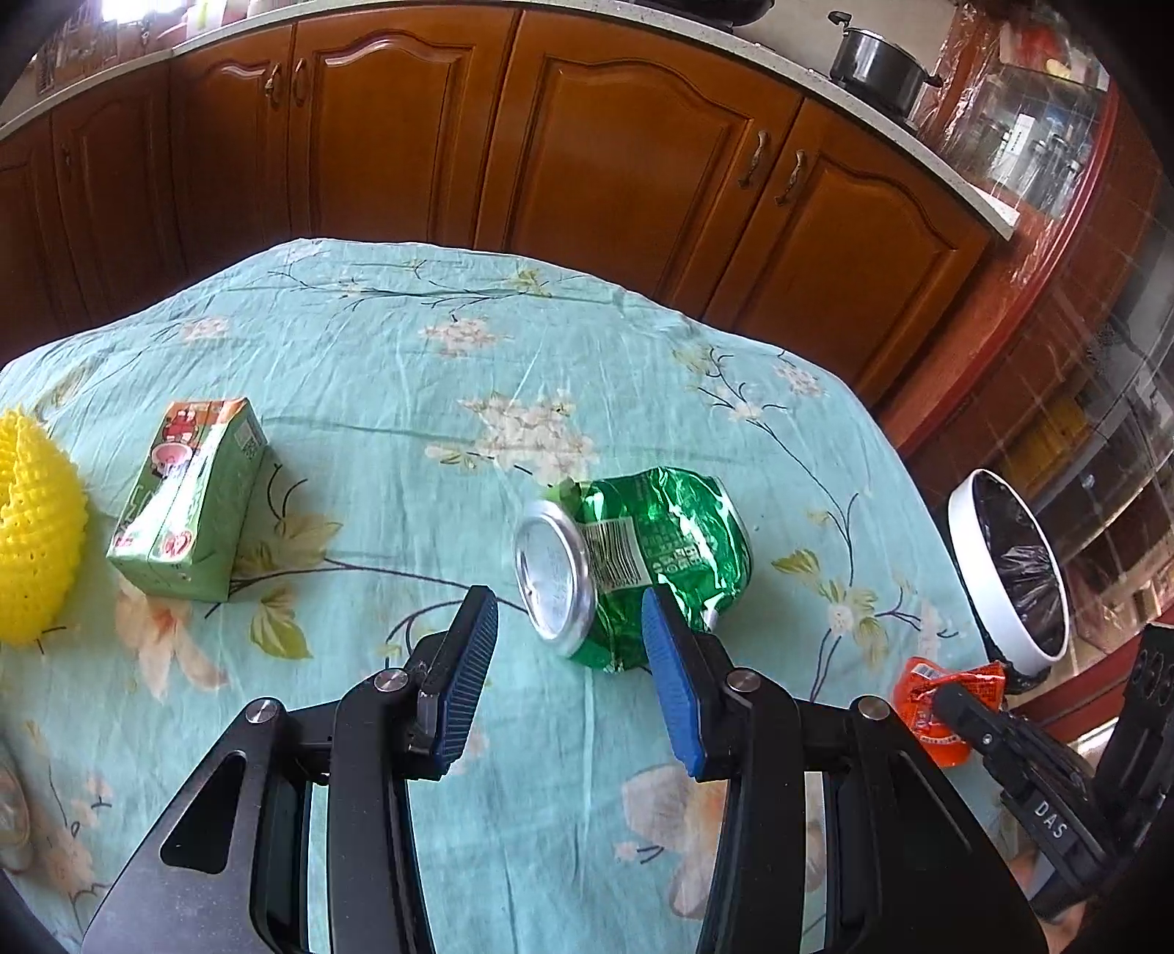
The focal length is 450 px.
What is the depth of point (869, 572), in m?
0.222
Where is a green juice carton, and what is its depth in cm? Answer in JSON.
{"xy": [177, 531], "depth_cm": 11.9}
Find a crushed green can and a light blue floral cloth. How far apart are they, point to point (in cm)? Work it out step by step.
Crushed green can: pixel (569, 581), depth: about 14.0 cm
Light blue floral cloth: pixel (422, 389), depth: about 22.5 cm
Difference across the image: about 11.0 cm
Depth difference = 22.5 - 14.0 = 8.5 cm
Distance = sqrt(difference across the image^2 + depth difference^2) = sqrt(11.0^2 + 8.5^2) = 13.9 cm
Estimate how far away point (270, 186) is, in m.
0.667
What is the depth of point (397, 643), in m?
0.149
